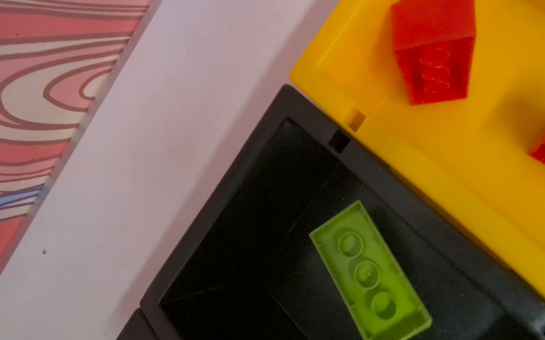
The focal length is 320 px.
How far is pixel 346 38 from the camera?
126 mm

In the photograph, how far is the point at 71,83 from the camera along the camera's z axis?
351mm

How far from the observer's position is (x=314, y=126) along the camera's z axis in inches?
4.89

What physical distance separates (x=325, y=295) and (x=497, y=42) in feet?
0.549

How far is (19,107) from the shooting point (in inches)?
13.36

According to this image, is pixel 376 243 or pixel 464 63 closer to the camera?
pixel 464 63

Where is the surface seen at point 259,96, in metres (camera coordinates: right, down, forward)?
(-0.007, -0.050, 0.241)

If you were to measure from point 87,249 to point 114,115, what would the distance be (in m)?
0.115

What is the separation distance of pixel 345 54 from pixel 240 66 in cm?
13.7

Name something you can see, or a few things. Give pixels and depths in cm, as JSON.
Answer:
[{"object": "green brick", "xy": [370, 276], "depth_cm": 15.1}]

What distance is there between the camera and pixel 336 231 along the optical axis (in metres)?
0.163

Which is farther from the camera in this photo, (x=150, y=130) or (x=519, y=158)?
(x=150, y=130)

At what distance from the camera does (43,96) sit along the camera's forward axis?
0.345m

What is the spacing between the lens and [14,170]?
0.372m

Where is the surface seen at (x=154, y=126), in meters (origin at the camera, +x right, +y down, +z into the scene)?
(-0.096, -0.034, 0.294)

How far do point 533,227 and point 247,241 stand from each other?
0.148 metres

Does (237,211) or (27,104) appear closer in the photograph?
(237,211)

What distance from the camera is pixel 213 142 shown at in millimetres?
258
